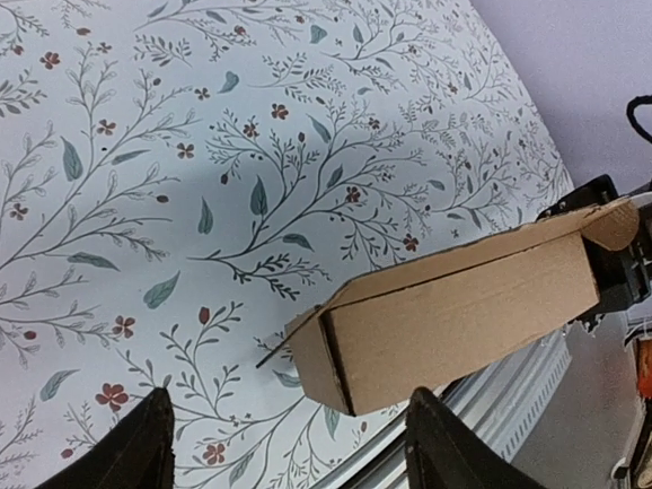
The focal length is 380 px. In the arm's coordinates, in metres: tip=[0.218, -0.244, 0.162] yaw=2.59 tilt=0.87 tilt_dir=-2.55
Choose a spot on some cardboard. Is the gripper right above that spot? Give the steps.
Cardboard: pixel (426, 320)
Spot straight below the gripper: (180, 367)
Error right in the picture ~ 0.082 m
Error up in the picture ~ 0.027 m
Picture right, in the arm's axes = (cos(yaw), sin(yaw)) = (cos(2.59), sin(2.59)) = (-0.852, 0.524)
Picture up, in the arm's axes = (-sin(yaw), cos(yaw)) = (-0.524, -0.852)
Move = error right * picture right + error up * picture up = 0.082 * (-0.852, 0.524) + 0.027 * (-0.524, -0.852) = (-0.084, 0.020) m
Goal = tip + move = (0.218, -0.244) + (-0.084, 0.020) = (0.134, -0.224) m
Distance to move = sqrt((-0.084)**2 + 0.020**2) = 0.086 m
Lined up (within 0.02 m)? 0.086 >= 0.02, so no
